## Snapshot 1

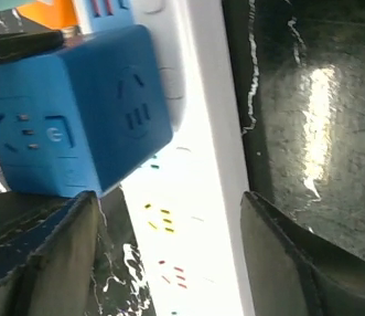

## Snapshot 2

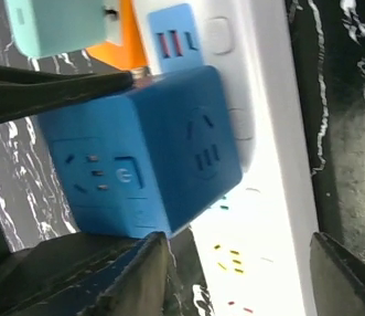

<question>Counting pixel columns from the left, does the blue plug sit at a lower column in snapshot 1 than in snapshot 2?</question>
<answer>yes</answer>
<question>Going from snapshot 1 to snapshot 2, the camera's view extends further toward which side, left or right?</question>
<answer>left</answer>
